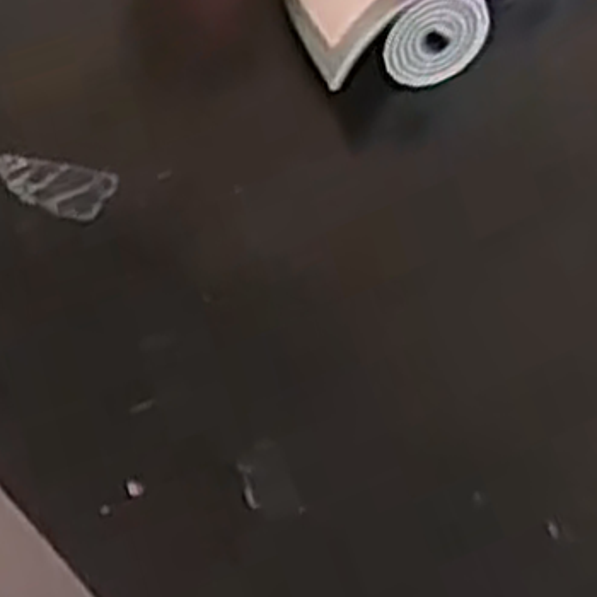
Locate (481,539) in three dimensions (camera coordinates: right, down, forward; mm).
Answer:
(88, 116, 670)

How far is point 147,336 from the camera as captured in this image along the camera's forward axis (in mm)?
763

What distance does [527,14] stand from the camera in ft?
3.35

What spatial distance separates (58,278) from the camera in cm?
77.3

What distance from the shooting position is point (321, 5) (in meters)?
0.93

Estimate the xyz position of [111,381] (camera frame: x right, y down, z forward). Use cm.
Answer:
(-10.5, 4.7, 76.1)

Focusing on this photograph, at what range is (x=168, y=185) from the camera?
2.614 ft

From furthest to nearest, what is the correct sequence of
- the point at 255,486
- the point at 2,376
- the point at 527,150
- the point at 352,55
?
the point at 527,150 > the point at 352,55 > the point at 2,376 > the point at 255,486

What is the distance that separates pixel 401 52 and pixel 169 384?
0.28 metres

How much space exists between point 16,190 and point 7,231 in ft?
0.08

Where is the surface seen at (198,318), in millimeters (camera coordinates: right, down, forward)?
(-56, 11, 758)

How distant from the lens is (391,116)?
3.046 ft

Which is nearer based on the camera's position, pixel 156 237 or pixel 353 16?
pixel 156 237

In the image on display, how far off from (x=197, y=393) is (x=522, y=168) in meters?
0.34

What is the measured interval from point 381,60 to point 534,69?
0.506ft

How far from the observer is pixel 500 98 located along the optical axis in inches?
38.90

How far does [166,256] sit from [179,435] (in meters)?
0.10

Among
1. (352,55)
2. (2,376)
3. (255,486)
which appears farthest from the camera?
(352,55)

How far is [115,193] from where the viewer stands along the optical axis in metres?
0.79

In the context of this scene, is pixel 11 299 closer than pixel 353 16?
Yes

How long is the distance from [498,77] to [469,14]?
102 mm

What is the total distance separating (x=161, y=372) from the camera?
75.7 centimetres
